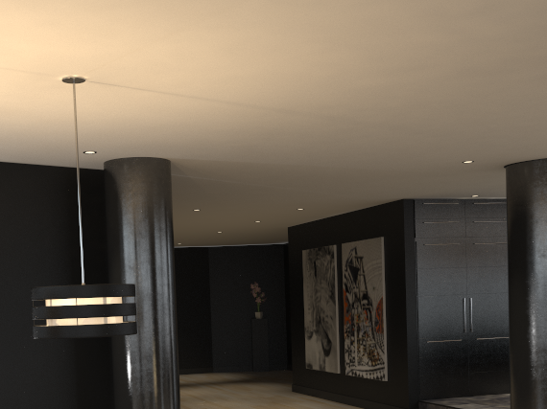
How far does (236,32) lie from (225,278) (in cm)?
1462

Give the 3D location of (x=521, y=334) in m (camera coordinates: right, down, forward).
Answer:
(2.31, 1.22, 8.00)

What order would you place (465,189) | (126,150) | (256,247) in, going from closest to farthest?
(126,150) → (465,189) → (256,247)

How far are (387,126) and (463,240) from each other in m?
5.15

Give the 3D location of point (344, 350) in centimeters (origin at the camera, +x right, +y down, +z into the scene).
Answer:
(102, 209, 1215)

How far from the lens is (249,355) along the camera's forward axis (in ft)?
59.5

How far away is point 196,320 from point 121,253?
11.5m

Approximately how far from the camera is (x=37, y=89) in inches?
181

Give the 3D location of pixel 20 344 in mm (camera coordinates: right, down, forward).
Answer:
(-2023, 1102, 6586)

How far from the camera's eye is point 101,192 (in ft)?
23.9

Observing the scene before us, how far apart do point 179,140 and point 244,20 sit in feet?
8.51

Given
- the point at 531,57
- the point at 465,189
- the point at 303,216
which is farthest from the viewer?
the point at 303,216

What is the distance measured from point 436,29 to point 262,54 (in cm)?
80

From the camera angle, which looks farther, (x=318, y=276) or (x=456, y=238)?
(x=318, y=276)

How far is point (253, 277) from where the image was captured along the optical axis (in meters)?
18.3

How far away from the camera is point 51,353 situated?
676cm

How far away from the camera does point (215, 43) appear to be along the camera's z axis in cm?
399

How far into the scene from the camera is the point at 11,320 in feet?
21.5

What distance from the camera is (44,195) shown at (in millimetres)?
6912

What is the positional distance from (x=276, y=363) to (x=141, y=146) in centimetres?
1244

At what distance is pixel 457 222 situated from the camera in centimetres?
1094

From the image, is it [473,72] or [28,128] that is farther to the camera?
[28,128]

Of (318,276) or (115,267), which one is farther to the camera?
(318,276)
